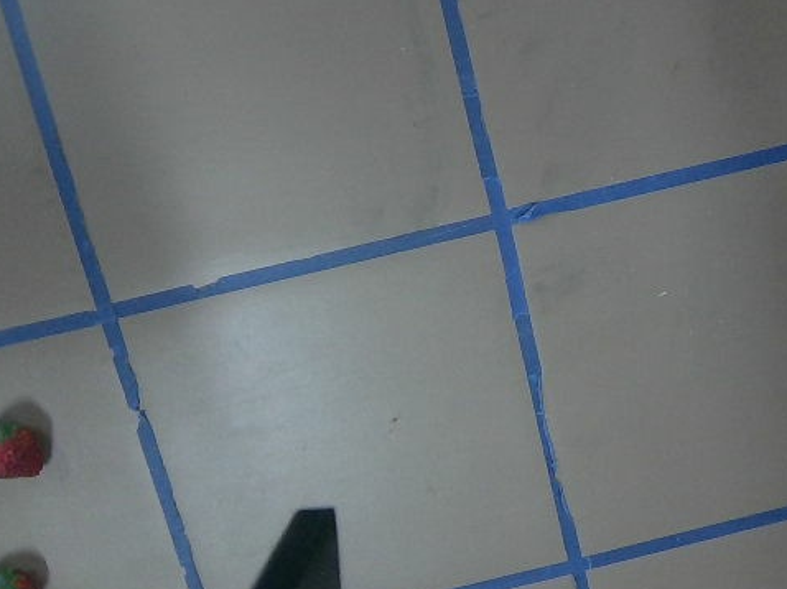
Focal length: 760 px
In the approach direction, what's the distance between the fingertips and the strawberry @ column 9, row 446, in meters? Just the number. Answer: 0.269
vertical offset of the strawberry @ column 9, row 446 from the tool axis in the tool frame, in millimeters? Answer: 87 down
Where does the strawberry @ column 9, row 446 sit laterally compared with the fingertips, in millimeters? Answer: 304 to the left
